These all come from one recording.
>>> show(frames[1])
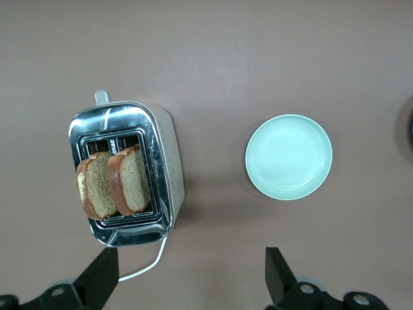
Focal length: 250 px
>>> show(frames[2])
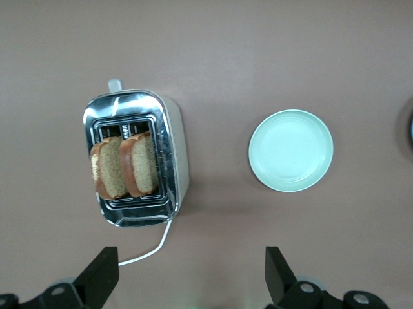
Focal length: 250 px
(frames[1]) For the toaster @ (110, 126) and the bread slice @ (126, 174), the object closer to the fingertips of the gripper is the bread slice.
